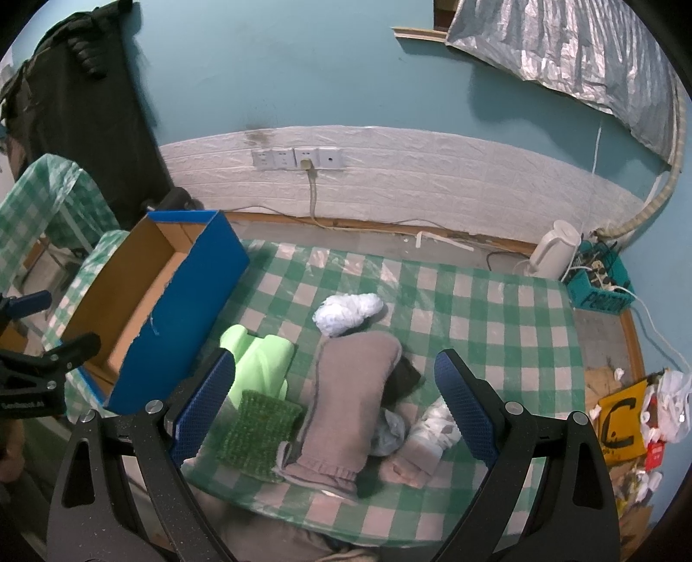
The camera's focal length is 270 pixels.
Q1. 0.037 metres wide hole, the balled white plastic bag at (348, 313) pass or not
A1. no

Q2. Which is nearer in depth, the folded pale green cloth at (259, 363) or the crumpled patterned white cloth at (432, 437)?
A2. That's the crumpled patterned white cloth.

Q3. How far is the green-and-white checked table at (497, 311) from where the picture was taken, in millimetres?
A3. The camera is 357 millimetres from the green-and-white checked table at (497, 311).

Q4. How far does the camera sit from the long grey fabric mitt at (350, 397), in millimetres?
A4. Its depth is about 248 millimetres.

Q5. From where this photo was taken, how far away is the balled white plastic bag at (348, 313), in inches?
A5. It's 13.4 inches away.

